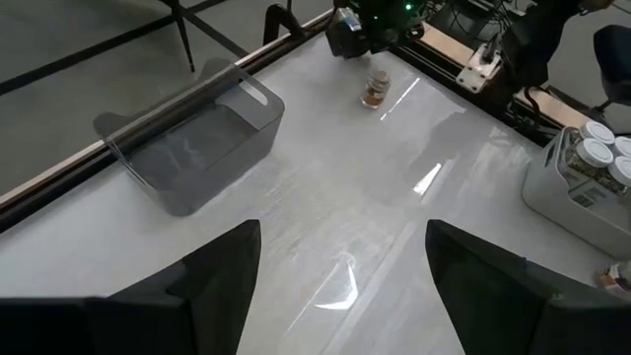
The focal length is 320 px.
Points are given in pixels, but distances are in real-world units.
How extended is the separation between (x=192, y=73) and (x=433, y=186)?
1.513 meters

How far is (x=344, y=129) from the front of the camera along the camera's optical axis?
52.8cm

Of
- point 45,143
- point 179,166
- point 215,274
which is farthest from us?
point 45,143

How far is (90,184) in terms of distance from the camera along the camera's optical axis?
39.5 cm

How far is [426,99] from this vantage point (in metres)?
0.610

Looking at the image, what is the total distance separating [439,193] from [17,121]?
5.472ft

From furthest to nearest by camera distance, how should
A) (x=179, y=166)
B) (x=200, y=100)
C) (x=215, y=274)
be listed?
(x=200, y=100) → (x=179, y=166) → (x=215, y=274)

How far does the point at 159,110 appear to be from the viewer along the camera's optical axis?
0.447 metres

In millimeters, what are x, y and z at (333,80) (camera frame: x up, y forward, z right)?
(184, 588, 29)

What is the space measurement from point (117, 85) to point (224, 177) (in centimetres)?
144.8

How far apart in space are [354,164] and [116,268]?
1.105 ft

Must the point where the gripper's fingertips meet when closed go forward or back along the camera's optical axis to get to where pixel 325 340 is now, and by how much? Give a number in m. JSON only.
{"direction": "forward", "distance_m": 0.244}

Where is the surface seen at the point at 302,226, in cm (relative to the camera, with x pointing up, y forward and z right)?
(-6.0, 42.2, -2.0)

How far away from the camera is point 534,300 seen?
0.199ft

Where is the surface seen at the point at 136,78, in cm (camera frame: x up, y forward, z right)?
(49.8, 154.5, -88.4)

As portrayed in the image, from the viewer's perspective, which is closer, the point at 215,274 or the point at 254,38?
the point at 215,274

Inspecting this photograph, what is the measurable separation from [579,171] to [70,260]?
670mm

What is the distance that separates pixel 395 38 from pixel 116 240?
0.510 m

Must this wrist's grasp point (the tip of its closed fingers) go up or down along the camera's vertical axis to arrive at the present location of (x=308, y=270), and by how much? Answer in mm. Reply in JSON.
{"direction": "down", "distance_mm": 91}

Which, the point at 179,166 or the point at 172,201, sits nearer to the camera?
the point at 172,201

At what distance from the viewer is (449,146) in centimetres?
55.2

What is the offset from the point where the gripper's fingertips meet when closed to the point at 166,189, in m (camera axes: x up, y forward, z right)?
(0.009, 0.222, -0.168)

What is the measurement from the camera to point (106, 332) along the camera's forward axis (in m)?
0.037

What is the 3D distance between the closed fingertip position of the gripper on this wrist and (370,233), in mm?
336

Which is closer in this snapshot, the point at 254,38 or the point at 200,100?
the point at 200,100

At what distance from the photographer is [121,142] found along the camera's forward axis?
402mm

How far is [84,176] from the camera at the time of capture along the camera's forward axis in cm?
39.2
